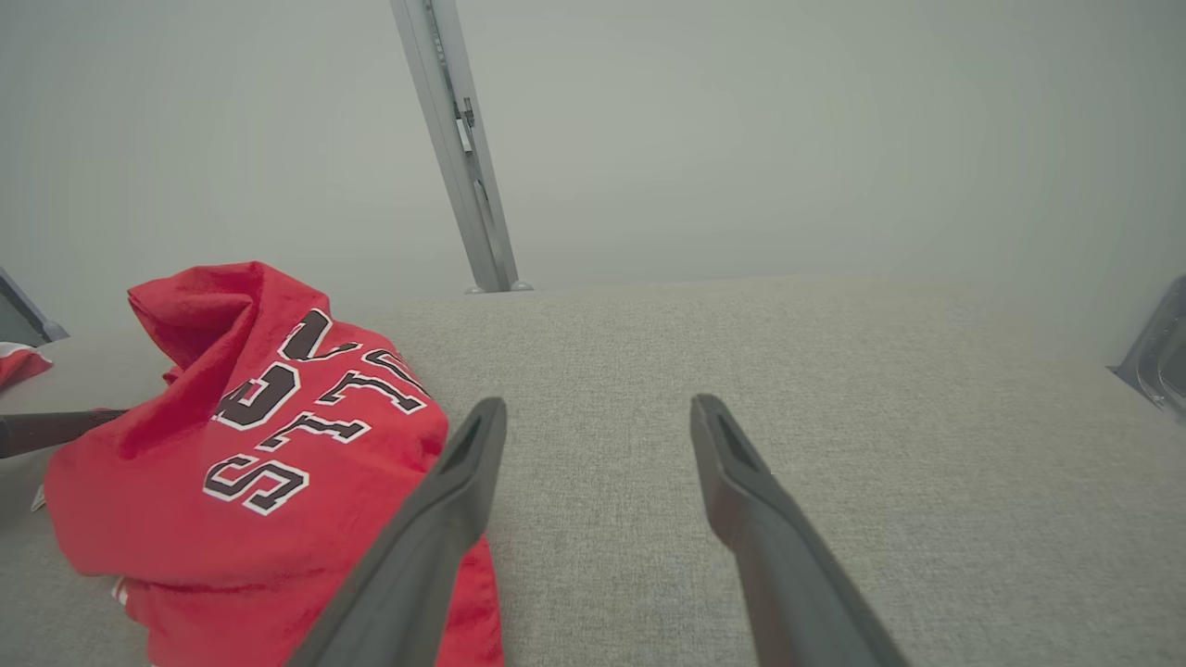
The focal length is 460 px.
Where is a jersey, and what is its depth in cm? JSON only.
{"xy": [233, 462], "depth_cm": 20.1}
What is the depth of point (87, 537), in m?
0.199
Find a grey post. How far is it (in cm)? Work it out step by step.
Position in the image: (460, 148)
Edges: (434, 151), (485, 138)
Size in pixels = √((485 − 434)² + (151 − 138)²) = 53 px
Real size ≈ 7.3 cm
Distance = focal length × real size / size in pixels = 460 × 7.3 / 53 = 63.4 cm
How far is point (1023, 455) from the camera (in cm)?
21.7
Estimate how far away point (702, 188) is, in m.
0.614
